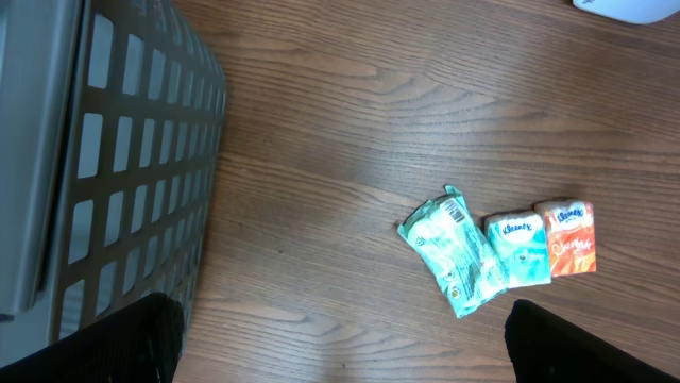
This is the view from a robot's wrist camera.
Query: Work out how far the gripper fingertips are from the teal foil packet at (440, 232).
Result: roughly 0.282 metres
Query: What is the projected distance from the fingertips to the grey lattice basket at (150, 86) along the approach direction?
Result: It's 0.109 metres.
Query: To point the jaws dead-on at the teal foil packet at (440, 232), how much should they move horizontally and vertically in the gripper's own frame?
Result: Move the gripper 0.102 metres right and 0.122 metres down.
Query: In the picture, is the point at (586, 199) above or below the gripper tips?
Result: In the picture, the point at (586, 199) is above the gripper tips.
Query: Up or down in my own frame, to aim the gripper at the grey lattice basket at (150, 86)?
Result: Shift up.
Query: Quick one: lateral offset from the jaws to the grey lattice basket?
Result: 0.097 metres left, more or less.
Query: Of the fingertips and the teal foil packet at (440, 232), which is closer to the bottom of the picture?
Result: The fingertips are closer to the bottom edge than the teal foil packet at (440, 232).
